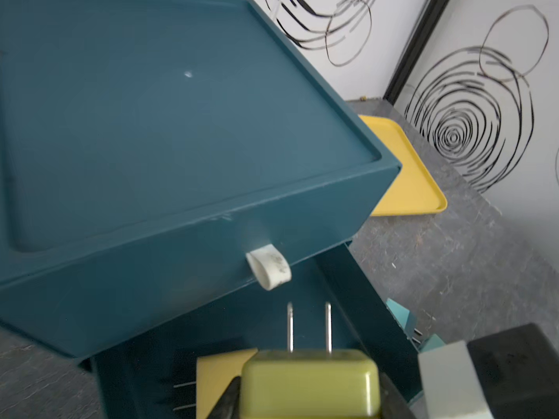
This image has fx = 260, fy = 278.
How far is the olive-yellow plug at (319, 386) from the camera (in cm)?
7.6
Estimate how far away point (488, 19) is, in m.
0.55
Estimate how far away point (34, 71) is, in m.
0.12
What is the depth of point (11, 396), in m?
0.22
